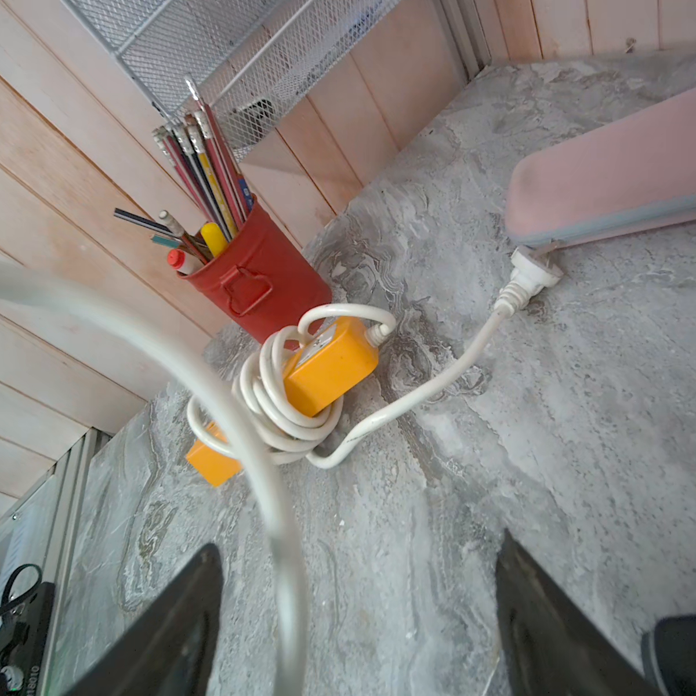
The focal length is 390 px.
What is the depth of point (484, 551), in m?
0.193
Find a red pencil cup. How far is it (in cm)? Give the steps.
Position in the image: (263, 283)
Endpoints: (230, 316), (296, 249)
Size in the image = sqrt((296 - 230)^2 + (316 - 249)^2) = 94 px
Actual size: about 8.1 cm
Depth = focal length * actual size / size in the image = 390 * 8.1 / 94 = 33.6 cm
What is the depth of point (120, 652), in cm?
6.4
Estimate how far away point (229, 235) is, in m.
0.332
